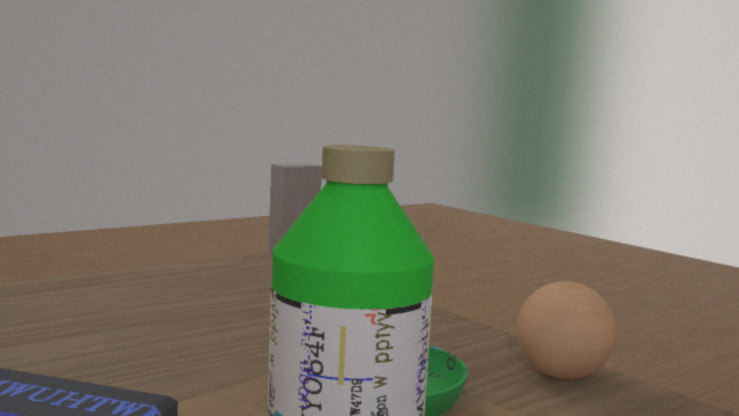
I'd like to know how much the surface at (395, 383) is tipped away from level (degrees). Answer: About 90°.
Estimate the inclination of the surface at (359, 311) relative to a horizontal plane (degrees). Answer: About 89°.
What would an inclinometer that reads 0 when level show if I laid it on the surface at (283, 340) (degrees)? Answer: About 90°.
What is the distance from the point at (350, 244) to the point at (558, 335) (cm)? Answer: About 19.8 cm.
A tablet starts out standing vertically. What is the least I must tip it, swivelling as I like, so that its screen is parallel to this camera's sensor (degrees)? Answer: About 9°.
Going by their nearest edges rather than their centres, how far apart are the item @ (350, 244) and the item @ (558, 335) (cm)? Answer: About 12.6 cm.
